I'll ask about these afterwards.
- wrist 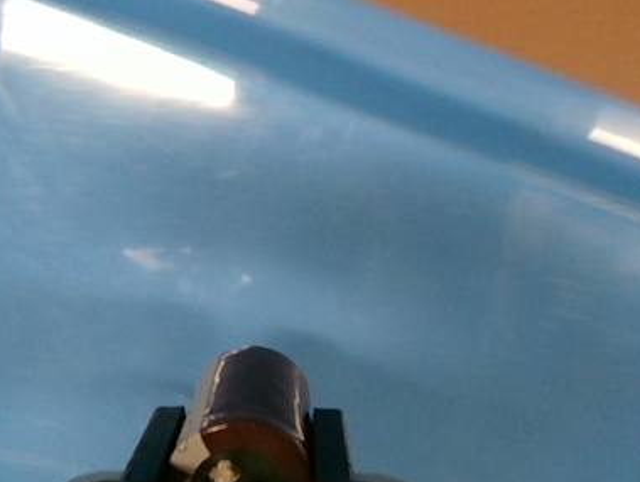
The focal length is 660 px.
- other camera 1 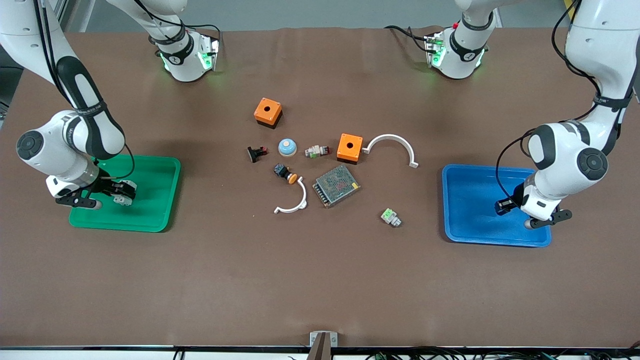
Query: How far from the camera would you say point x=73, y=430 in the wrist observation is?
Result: 0.205m
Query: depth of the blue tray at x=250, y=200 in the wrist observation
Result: 0.197m
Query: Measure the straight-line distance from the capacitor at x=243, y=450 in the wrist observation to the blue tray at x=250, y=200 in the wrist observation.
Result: 0.088m
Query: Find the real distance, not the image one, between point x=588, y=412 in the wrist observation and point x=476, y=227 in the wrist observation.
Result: 0.073m
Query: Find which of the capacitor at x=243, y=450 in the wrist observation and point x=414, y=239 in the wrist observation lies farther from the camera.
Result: point x=414, y=239 in the wrist observation
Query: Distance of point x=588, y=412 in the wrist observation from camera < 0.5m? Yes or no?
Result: yes
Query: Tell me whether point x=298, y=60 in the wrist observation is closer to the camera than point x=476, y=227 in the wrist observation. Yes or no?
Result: yes
